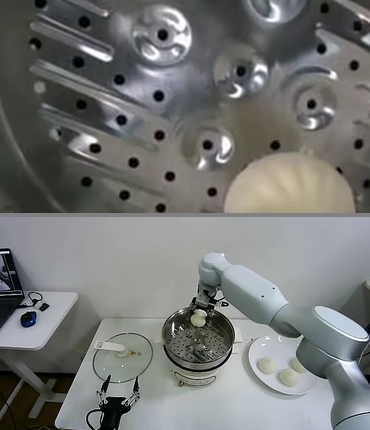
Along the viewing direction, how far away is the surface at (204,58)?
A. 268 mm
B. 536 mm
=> A. 268 mm
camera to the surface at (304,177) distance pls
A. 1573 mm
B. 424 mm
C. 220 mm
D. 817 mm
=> C. 220 mm
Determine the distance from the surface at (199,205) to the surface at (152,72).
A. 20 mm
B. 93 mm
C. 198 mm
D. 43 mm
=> B. 93 mm
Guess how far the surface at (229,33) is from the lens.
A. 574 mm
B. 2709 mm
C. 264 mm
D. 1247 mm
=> C. 264 mm
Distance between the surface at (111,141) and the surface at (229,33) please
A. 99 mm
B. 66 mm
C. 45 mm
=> A. 99 mm
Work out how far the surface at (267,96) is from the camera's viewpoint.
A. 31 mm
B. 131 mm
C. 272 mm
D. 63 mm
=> C. 272 mm
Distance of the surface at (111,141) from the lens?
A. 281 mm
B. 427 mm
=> A. 281 mm
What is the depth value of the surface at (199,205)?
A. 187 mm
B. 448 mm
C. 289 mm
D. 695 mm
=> C. 289 mm
